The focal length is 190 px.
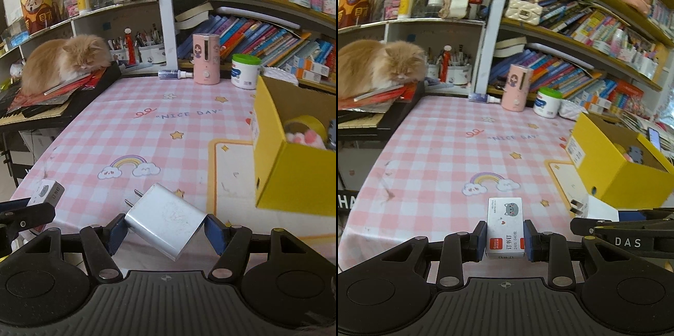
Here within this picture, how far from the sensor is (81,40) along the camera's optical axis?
0.481 metres

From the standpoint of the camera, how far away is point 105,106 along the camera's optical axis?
0.514 m

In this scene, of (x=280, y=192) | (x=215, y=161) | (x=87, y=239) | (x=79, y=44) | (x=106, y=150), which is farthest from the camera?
(x=79, y=44)

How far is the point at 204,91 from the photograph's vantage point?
52.9cm

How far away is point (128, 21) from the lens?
0.749m

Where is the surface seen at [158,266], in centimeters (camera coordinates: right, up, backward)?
(-1.3, -14.0, -25.1)

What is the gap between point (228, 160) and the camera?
1.052ft

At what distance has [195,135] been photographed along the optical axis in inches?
14.83

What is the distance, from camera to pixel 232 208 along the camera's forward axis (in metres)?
0.255

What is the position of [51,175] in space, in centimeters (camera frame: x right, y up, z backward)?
(-22.8, -1.4, -33.0)

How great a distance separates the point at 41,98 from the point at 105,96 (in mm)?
218

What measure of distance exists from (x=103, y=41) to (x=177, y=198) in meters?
0.649

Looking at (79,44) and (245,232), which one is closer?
(245,232)

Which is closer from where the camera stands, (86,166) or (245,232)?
(245,232)

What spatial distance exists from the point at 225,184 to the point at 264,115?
0.122 m

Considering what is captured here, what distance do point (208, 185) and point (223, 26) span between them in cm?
62.0

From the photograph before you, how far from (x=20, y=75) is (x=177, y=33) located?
0.996 metres

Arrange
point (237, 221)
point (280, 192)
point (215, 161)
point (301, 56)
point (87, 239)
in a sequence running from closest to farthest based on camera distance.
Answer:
point (87, 239), point (280, 192), point (237, 221), point (215, 161), point (301, 56)

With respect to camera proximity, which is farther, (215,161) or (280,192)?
(215,161)

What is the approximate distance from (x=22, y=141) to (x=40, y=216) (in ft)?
6.849

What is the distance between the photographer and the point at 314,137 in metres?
0.201

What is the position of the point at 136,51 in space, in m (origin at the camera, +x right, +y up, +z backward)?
(-0.145, 0.537, -0.772)

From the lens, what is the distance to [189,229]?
12.0cm
